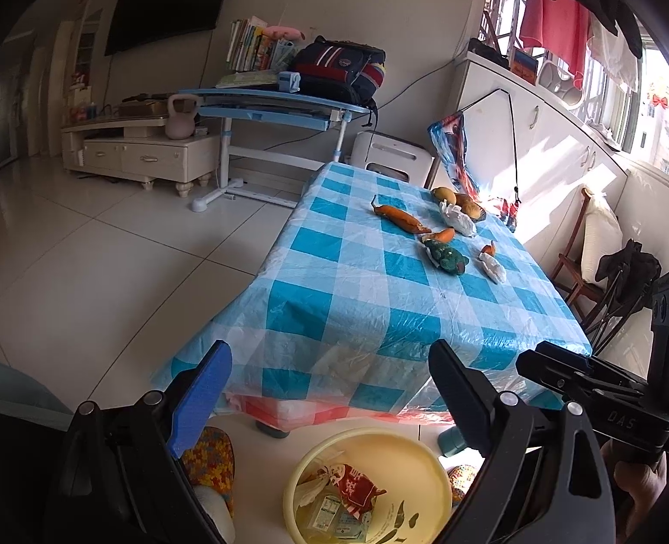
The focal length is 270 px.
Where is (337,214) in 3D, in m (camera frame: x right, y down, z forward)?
(0.005, -0.085, 0.392)

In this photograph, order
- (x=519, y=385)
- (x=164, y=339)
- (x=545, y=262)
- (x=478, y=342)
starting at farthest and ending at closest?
(x=545, y=262) > (x=164, y=339) > (x=519, y=385) > (x=478, y=342)

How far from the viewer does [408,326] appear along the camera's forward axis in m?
0.237

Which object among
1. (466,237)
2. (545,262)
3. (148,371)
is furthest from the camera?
(545,262)

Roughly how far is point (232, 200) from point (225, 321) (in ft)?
3.958

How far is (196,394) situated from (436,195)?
0.616 m

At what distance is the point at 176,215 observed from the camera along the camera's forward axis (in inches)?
42.19

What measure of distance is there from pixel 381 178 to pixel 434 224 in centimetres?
20.6

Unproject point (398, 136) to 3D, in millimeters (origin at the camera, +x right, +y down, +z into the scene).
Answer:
(331, -693, 1218)

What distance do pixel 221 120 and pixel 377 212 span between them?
125.5 cm

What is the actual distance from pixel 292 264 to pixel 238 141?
1.393 m

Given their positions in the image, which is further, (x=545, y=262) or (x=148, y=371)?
(x=545, y=262)

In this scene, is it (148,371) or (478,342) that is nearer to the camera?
(478,342)

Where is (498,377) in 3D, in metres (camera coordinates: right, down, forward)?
(0.200, 0.128, 0.262)

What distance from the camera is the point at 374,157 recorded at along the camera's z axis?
42.32 inches

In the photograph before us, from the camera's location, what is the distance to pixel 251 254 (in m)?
0.979

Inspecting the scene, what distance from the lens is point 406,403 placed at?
0.296 meters

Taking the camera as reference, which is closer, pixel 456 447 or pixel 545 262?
pixel 456 447

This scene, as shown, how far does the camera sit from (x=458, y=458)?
490 mm

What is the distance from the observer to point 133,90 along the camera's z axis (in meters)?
1.179

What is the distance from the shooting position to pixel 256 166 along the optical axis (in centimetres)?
144.0

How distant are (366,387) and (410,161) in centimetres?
102.7

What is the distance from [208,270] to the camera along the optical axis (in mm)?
855
